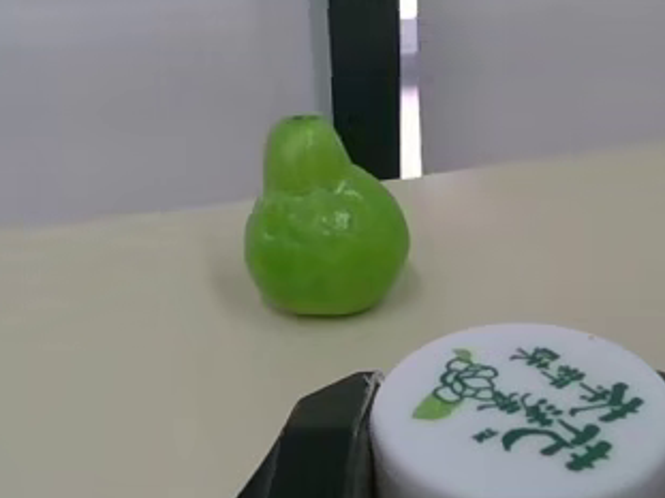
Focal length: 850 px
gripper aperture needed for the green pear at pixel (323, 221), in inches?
roughly 2.8in
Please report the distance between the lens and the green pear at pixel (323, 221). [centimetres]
roughly 36.2cm
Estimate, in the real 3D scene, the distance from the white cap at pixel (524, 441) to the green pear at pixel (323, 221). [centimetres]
roughly 29.5cm
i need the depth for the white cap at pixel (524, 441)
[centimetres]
roughly 7.7cm
